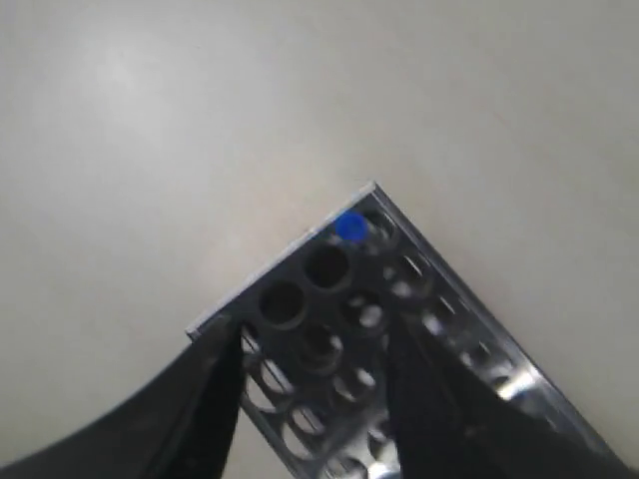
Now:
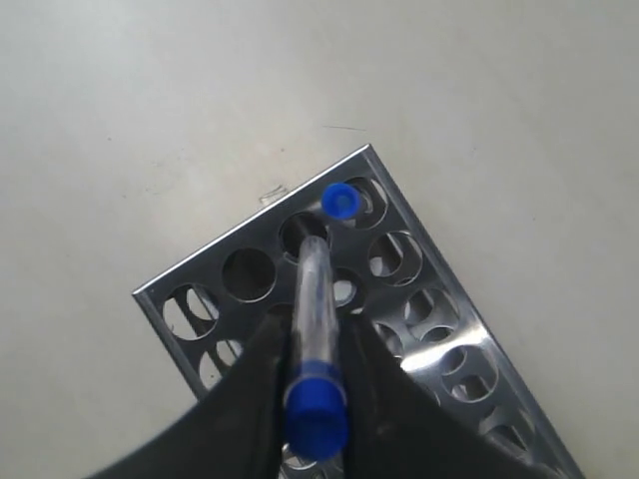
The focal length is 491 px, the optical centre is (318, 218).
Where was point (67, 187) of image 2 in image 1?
[122, 252]
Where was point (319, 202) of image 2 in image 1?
[339, 236]
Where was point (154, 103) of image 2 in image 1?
[191, 170]
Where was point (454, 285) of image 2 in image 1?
[473, 298]
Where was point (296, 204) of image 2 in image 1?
[319, 239]
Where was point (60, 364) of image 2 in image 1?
hidden
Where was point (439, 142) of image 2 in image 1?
[450, 173]
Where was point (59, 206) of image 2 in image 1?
[116, 270]
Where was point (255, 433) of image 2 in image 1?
on the gripper
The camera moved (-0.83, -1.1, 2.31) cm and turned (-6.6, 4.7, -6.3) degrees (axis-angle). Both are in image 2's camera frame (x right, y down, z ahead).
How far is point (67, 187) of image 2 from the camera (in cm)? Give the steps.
In image 1: (122, 252)
Lens distortion: small
With the camera's turn undone = (122, 252) rotated by (6.6, -4.7, 6.3) degrees = (74, 171)
Disparity in y = 171 - 187 = -16 px
Pixels from centre = 171 - 218 = -47 px
Depth = (focal length · move down - pixels from centre · move ahead) / disparity = (491 · (-1.1) - (-47) · 2.31) / (-16) = (-540.1 - (-108.57)) / (-16) = -431.53 / (-16) = 27.0 cm
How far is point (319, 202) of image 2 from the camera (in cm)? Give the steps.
In image 1: (339, 236)
Lens distortion: small
With the camera's turn undone = (339, 236) rotated by (6.6, -4.7, 6.3) degrees = (300, 179)
Disparity in y = 179 - 202 = -23 px
Pixels from centre = 179 - 218 = -39 px
Depth = (focal length · move down - pixels from centre · move ahead) / disparity = (491 · (-1.1) - (-39) · 2.31) / (-23) = (-540.1 - (-90.09)) / (-23) = -450.01 / (-23) = 19.6 cm
